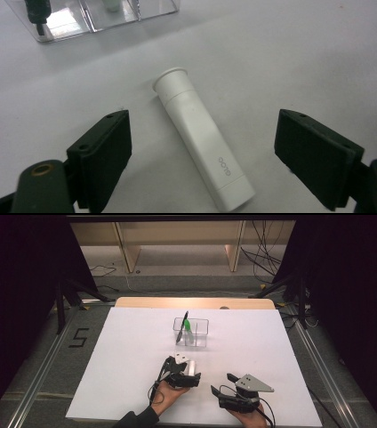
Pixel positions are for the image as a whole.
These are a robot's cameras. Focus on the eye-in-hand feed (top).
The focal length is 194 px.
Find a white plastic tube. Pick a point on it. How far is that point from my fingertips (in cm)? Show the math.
Where the fingertips would meet: at (204, 119), depth ~ 11.4 cm
White plastic tube: at (200, 133), depth ~ 11.1 cm
Forward = object depth - fingertip depth = 11.1 - 11.4 = -0.3 cm
Right of the fingertips ~ -0.3 cm
Down from the fingertips ~ 0.8 cm
Distance = sqrt(forward**2 + right**2 + down**2) = sqrt((-0.3)**2 + (-0.3)**2 + 0.8**2) = 0.9 cm
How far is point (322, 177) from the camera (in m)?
0.069
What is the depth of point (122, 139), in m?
0.085
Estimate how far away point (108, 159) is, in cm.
7.2
